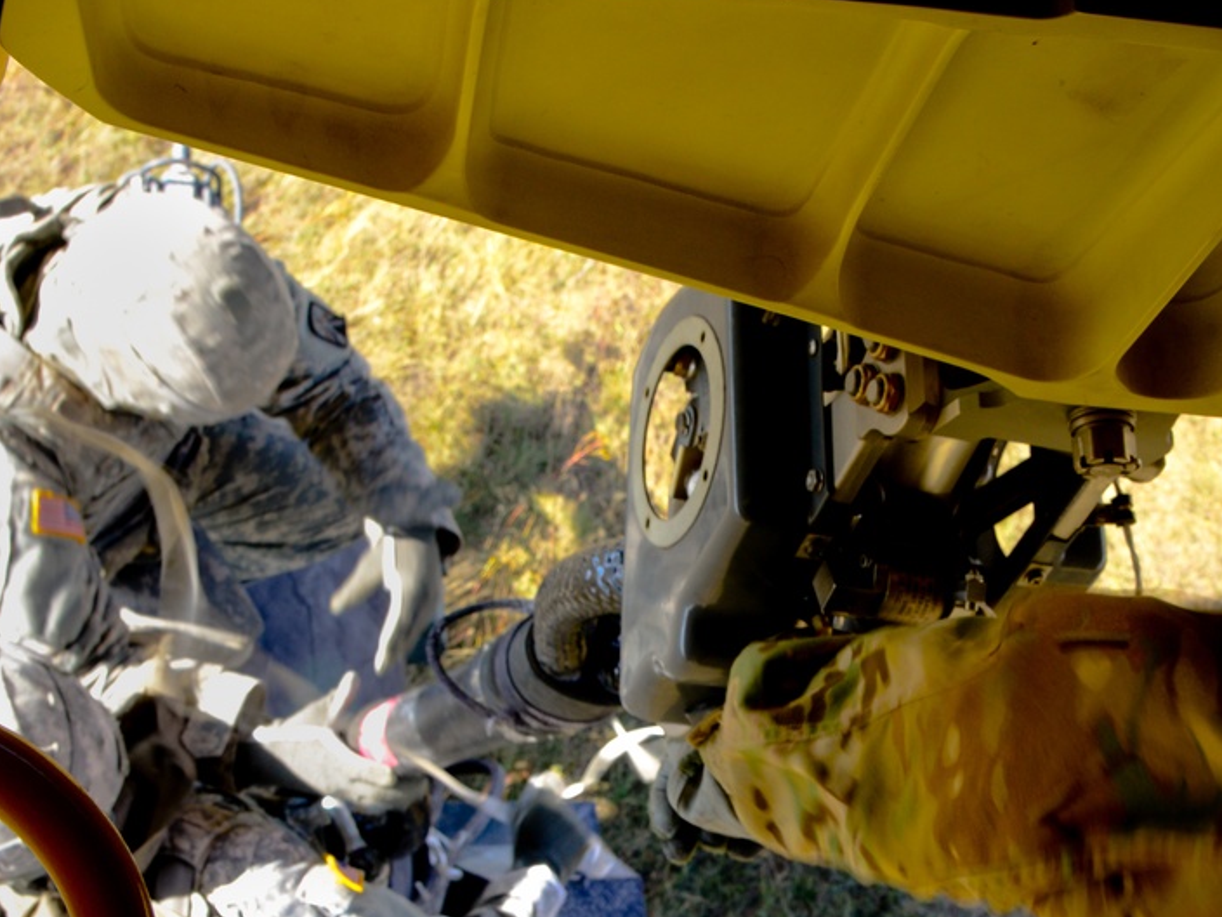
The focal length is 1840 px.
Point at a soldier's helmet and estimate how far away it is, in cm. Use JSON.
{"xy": [167, 311], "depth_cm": 195.6}
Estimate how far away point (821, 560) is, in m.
1.396
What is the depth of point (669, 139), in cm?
109.3
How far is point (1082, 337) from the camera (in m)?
1.158
